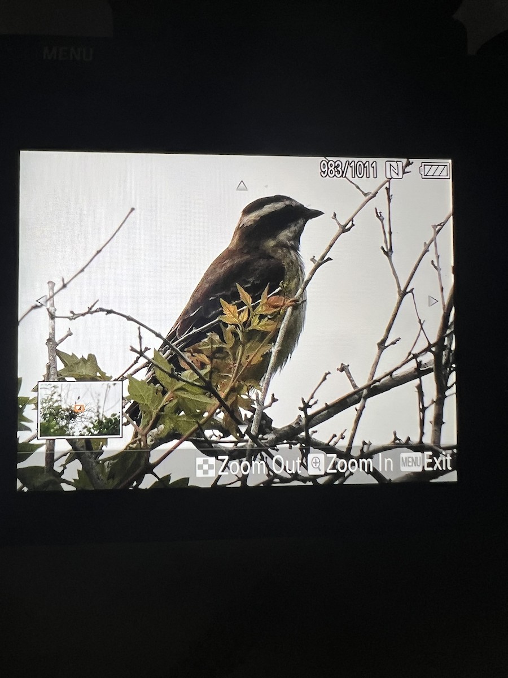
[request] Give me the range from the camera to the displayed photo on screen located at (234, 322). A rough figure will do. Answer in a sentence.
[reply] It's 0.11 metres away.
[request] Give me the range from the camera to point (207, 520). A rough figure will do. Answer in a sentence.
[reply] It's 0.11 metres away.
[request] Give me the range from the camera to point (69, 150). A rough figure will do. Answer in a sentence.
[reply] It's 0.11 metres away.
[request] Give me the range from the camera to point (323, 50). A rough figure will do. Answer in a sentence.
[reply] It's 0.12 metres away.
[request] Give me the range from the camera to point (221, 261). A rough figure will do. Answer in a sentence.
[reply] It's 0.11 metres away.
[request] distance between the displayed photo on screen located at (234, 322) and point (323, 50)? A rough figure will do. Tell me briefly.
[reply] Straight line: 0.04 metres.
